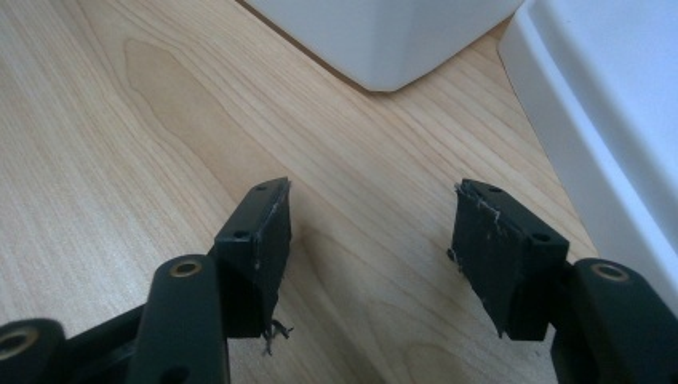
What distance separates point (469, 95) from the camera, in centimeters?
14 centimeters

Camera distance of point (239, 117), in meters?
0.14 meters

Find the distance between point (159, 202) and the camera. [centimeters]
12 centimeters

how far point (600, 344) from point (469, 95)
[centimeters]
11 centimeters

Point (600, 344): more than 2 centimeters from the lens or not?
yes

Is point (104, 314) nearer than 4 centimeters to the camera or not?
no

